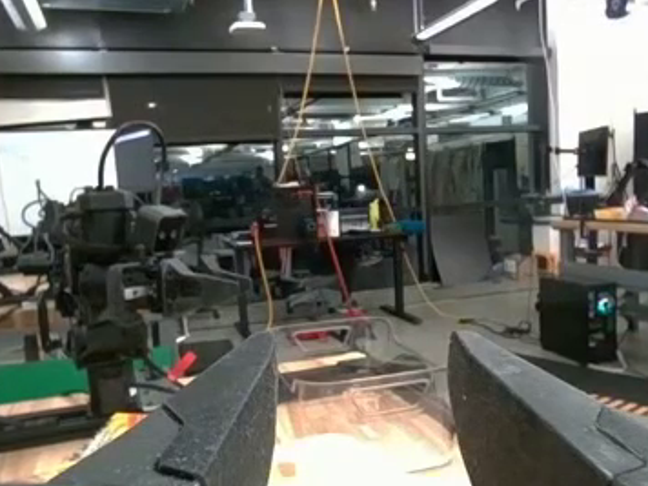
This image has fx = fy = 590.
estimated depth of the spot at x=217, y=217:
15.5 feet
closer to viewer the spot at x=550, y=379 vs the spot at x=430, y=303:
the spot at x=550, y=379
range to the spot at x=394, y=70:
17.2 feet
extra camera distance the spot at x=526, y=141 compared to the spot at x=354, y=233:
3.0 feet
estimated 3D distance, the spot at x=217, y=217 to the spot at x=430, y=303:
6.4 feet
the spot at x=102, y=104 camera depth:
14.9 feet
